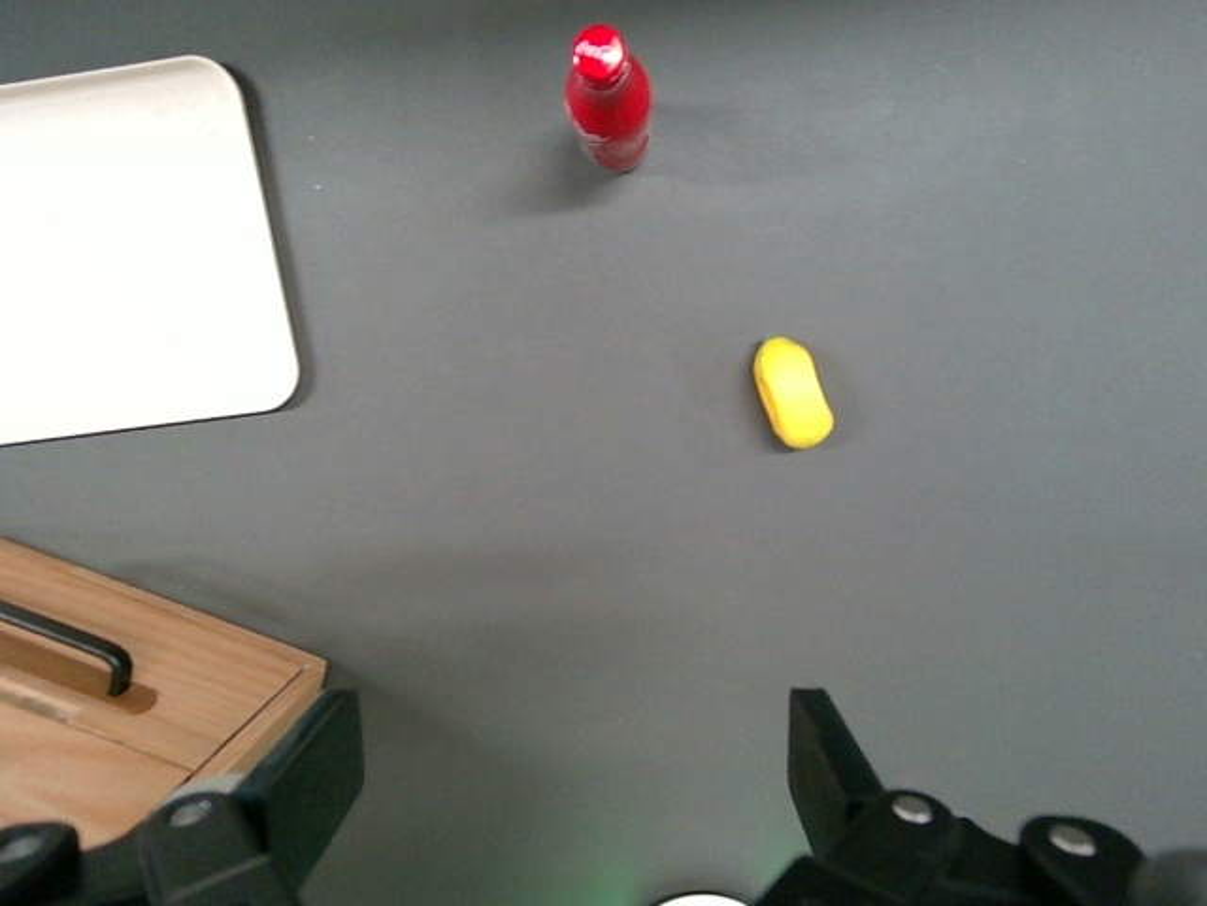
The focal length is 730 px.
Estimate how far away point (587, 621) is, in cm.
61.1
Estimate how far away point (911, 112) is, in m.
0.53
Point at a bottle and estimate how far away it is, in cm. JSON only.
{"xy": [610, 95], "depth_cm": 39.6}
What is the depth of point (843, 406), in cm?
57.1
